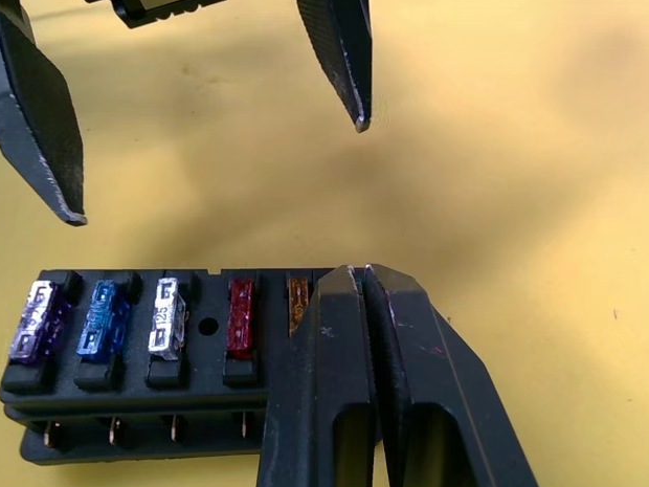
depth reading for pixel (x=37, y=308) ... 0.104 meters.
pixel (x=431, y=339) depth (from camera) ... 0.069 meters.
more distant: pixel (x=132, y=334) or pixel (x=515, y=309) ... Pixel (x=515, y=309).
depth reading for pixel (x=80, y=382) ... 0.096 meters.
